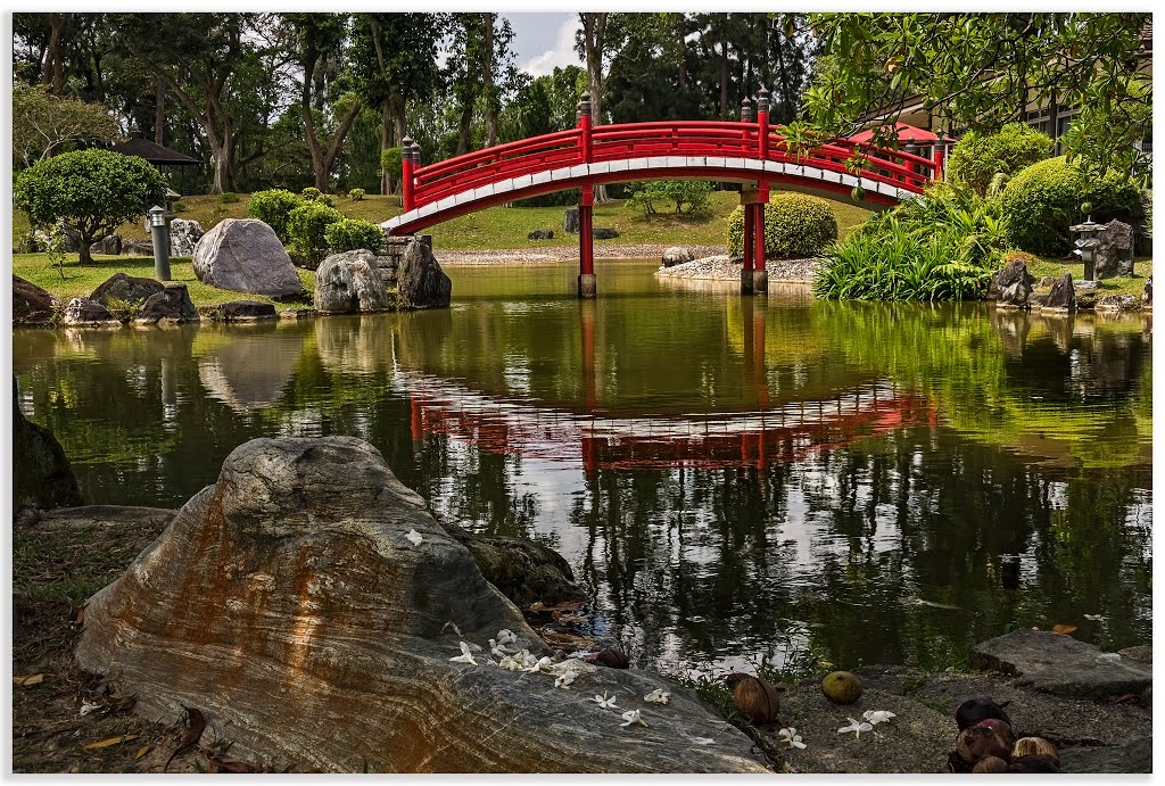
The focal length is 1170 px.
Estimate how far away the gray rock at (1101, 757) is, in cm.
340.4
